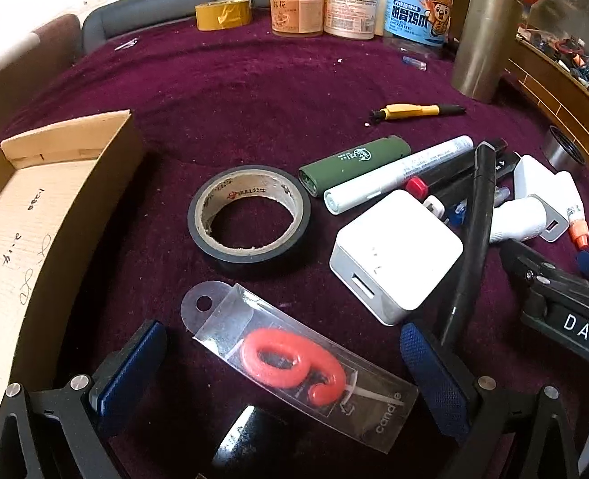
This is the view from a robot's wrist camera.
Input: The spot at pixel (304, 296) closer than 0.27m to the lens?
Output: yes
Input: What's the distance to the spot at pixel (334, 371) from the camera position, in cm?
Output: 9.7cm
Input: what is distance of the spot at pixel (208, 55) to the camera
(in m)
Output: 0.276m
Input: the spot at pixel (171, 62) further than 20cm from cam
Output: yes
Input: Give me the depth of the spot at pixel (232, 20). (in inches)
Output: 13.9in
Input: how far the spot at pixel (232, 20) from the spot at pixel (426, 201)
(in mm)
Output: 447mm
